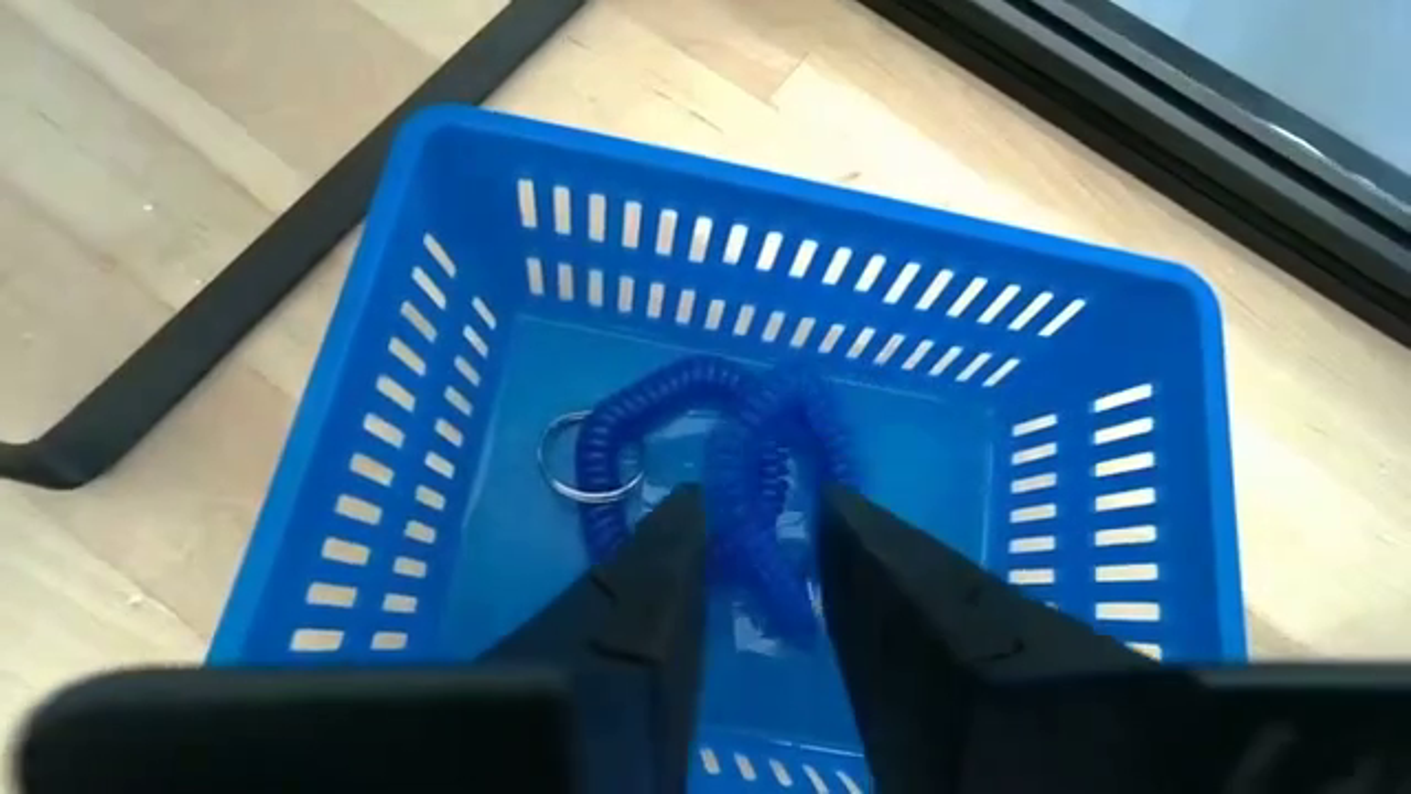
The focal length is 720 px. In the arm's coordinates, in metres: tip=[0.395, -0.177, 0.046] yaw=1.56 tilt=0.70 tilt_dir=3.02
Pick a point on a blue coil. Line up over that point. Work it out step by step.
Blue coil: at (739, 477)
Going straight down, the gripper lands at: (730, 554)
Offset right in the picture ≈ 0.003 m
Offset up in the picture ≈ 0.018 m
Picture right, in the arm's axes = (cos(yaw), sin(yaw)) = (cos(1.56), sin(1.56)) = (0.011, 1.000)
Picture up, in the arm's axes = (-sin(yaw), cos(yaw)) = (-1.000, 0.011)
Move = offset right × picture right + offset up × picture up = 0.003 × (0.011, 1.000) + 0.018 × (-1.000, 0.011) = (-0.018, 0.003) m
Target = tip + move = (0.395, -0.177) + (-0.018, 0.003) = (0.377, -0.174) m
Length of the move = √((-0.018)² + 0.003²) = 0.018 m
Lined up to begin with (within 0.02 m)? 0.018 < 0.02, so yes
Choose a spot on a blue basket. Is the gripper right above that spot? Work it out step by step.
Blue basket: at (442, 331)
Going straight down, the gripper lands at: (730, 554)
Offset right in the picture ≈ -0.059 m
Offset up in the picture ≈ 0.038 m
Picture right, in the arm's axes = (cos(yaw), sin(yaw)) = (cos(1.56), sin(1.56)) = (0.011, 1.000)
Picture up, in the arm's axes = (-sin(yaw), cos(yaw)) = (-1.000, 0.011)
Move = offset right × picture right + offset up × picture up = -0.059 × (0.011, 1.000) + 0.038 × (-1.000, 0.011) = (-0.039, -0.059) m
Target = tip + move = (0.395, -0.177) + (-0.039, -0.059) = (0.356, -0.236) m
Length of the move = √((-0.039)² + (-0.059)²) = 0.071 m
Lined up (within 0.02 m)? 0.071 ≥ 0.02, so no
